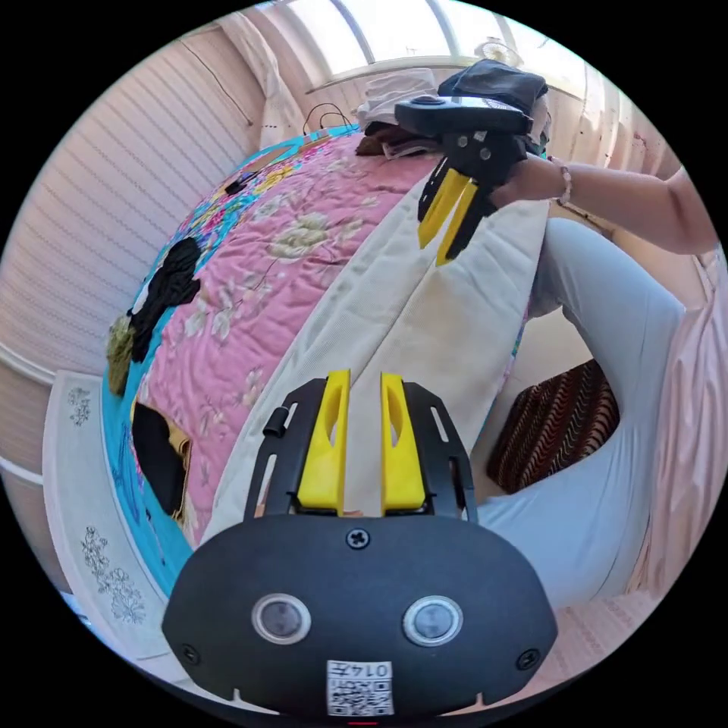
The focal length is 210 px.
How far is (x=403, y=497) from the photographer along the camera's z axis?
0.062m

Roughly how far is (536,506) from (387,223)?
464 mm

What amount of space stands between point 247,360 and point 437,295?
1.024ft

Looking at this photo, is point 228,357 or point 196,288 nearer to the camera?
point 228,357

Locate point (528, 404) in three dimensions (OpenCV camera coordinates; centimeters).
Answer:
(43.9, 9.0, 47.9)

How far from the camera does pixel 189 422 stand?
336 mm

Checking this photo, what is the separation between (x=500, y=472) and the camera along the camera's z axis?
1.531 feet

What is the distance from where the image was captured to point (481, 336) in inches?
9.47

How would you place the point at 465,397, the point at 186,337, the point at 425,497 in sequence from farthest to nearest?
1. the point at 186,337
2. the point at 465,397
3. the point at 425,497

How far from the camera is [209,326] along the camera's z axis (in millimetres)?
395

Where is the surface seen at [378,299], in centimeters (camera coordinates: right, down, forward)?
(1.6, -9.8, 28.0)

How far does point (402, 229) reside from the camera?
1.001ft

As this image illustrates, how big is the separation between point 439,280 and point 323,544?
0.301 meters

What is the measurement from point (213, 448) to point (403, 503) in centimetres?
36.9

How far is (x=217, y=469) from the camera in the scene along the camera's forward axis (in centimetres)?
28.0

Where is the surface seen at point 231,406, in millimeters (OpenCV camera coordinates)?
(-218, 56, 303)

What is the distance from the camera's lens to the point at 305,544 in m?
0.044

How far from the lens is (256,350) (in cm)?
32.9

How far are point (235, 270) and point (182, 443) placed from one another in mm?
397

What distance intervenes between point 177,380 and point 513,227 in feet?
2.440

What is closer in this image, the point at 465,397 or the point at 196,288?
the point at 465,397

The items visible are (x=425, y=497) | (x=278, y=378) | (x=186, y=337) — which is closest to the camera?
(x=425, y=497)

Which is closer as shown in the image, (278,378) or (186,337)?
(278,378)
